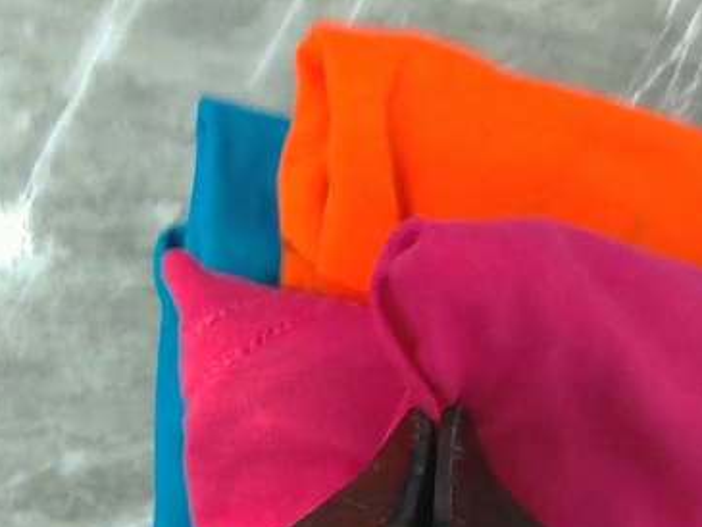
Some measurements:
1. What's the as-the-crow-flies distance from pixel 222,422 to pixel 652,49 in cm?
About 20.9 cm
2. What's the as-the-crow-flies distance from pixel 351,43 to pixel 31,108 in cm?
About 11.0 cm
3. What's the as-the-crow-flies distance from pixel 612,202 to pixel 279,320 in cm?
About 8.4 cm
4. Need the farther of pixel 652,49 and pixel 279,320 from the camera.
Pixel 652,49
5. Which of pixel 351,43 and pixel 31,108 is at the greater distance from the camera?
Pixel 31,108
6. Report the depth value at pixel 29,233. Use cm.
About 23.4 cm
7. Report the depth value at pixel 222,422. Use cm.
About 14.8 cm
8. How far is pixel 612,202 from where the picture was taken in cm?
About 17.7 cm
